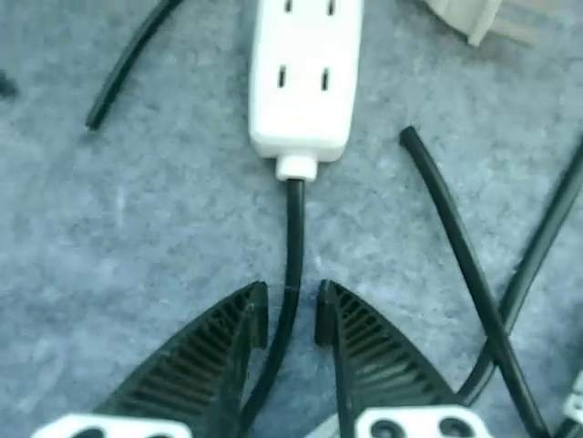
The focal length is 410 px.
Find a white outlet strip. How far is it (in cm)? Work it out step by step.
Position in the image: (301, 82)
Edge pixels: (249, 84), (355, 92)
Apparent size = √((355 - 249)² + (92 - 84)²) = 106 px
True size ≈ 3.4 cm
Depth = focal length · true size / apparent size = 410 · 3.4 / 106 = 13.2 cm
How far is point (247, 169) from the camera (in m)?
0.14
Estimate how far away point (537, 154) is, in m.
0.14
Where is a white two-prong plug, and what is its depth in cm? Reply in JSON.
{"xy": [474, 17], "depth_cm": 14.7}
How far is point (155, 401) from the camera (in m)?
0.08
